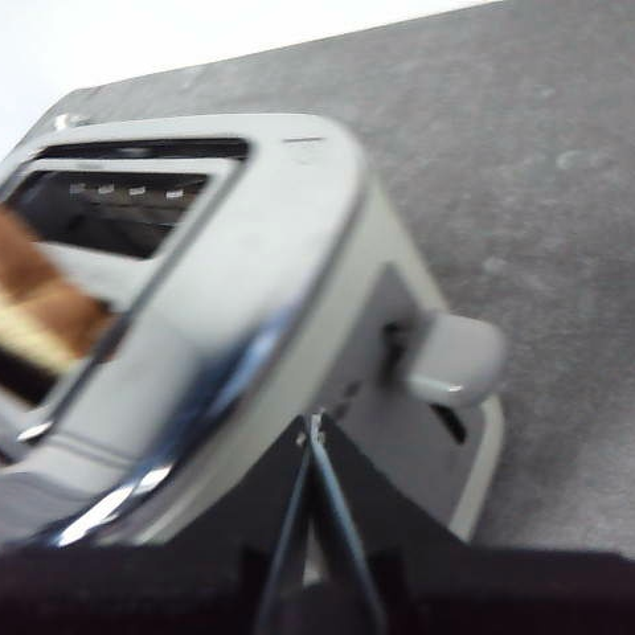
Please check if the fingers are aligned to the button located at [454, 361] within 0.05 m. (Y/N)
Y
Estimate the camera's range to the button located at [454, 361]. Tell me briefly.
The button located at [454, 361] lies at roughly 0.169 m from the camera.
